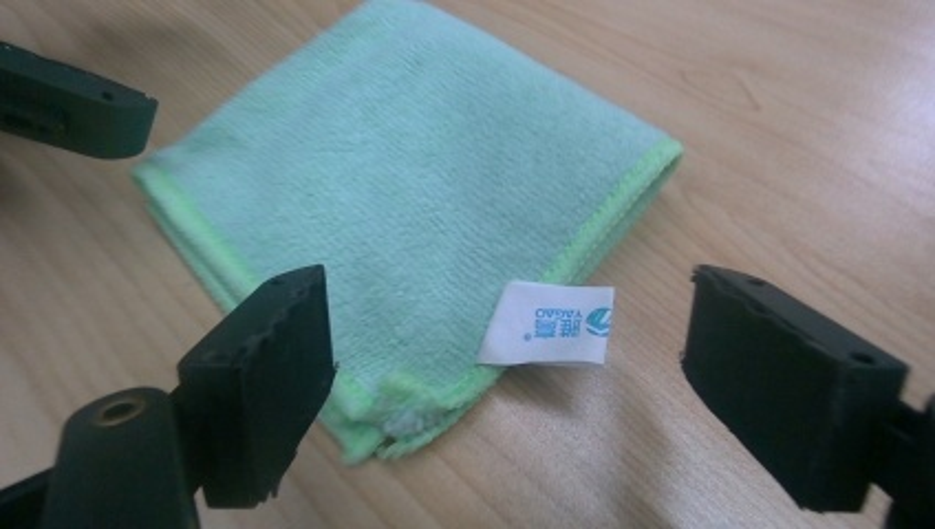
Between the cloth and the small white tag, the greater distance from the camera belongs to the cloth.
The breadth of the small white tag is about 19 millimetres.
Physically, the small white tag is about 29 millimetres in length.
